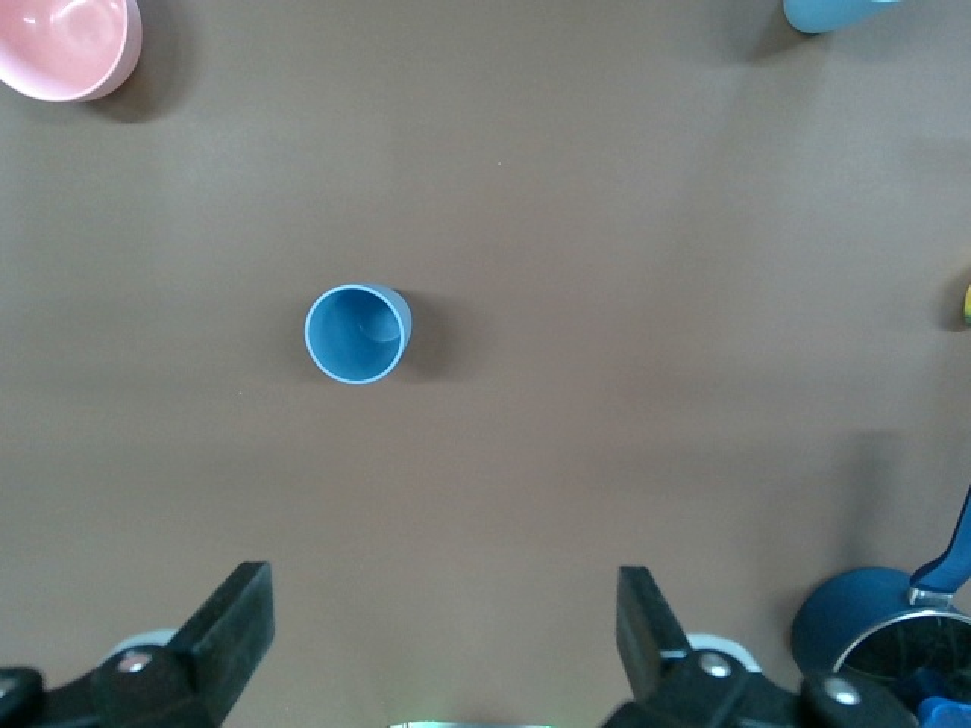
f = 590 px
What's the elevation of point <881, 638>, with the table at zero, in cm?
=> 7.6 cm
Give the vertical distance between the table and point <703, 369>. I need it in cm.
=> 0.0 cm
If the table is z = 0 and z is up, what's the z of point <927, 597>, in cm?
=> 6.6 cm
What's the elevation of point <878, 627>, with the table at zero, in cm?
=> 8.4 cm
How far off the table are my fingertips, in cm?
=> 40.8 cm
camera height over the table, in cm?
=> 55.5 cm
